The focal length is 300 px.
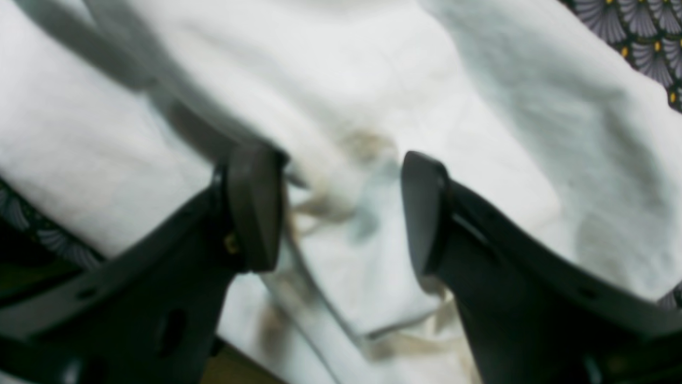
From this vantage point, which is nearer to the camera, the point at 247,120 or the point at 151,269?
the point at 151,269

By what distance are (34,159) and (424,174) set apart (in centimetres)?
16.0

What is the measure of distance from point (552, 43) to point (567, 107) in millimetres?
28

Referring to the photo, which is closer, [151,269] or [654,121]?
[151,269]

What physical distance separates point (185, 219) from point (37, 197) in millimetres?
100

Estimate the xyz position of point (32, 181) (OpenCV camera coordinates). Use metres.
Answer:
(-0.130, -0.005, 0.123)

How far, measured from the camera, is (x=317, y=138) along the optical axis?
0.12 meters

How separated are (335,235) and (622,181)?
0.416 feet

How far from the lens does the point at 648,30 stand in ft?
0.46

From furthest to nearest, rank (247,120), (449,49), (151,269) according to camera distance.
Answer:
1. (449,49)
2. (247,120)
3. (151,269)

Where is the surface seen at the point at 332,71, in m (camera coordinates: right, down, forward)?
(-0.004, -0.050, 0.122)

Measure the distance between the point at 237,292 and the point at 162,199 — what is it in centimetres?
5.2

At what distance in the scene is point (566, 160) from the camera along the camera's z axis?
13.3cm

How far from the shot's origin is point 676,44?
0.14 m

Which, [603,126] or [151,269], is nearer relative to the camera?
[151,269]

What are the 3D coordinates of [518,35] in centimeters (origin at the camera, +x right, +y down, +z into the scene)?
(7.5, -6.6, 12.4)

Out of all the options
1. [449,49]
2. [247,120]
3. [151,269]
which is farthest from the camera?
[449,49]

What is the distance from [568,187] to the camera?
5.23 inches

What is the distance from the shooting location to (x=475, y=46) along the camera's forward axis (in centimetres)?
13.1

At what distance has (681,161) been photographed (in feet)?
0.38

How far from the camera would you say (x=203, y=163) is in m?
0.13

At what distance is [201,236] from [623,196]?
0.17 metres

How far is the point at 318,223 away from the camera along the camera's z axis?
0.12 meters
